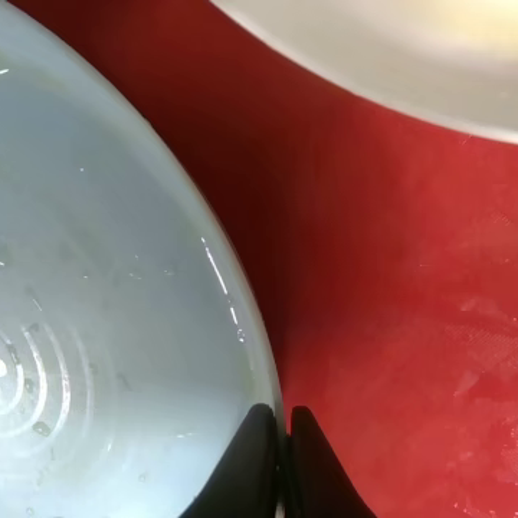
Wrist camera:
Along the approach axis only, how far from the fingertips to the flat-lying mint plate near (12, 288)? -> 26 mm.
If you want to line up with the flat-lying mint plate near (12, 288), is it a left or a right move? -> Left.
